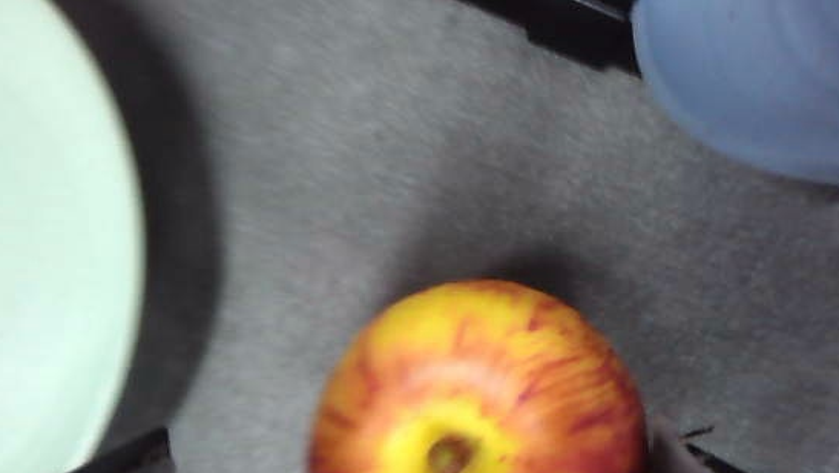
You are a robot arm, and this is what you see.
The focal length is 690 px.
- fingertip-to-green plate at 31,209 distance: 13.5 centimetres.
- finger-to-apple at 477,455 gap: 1.3 centimetres.
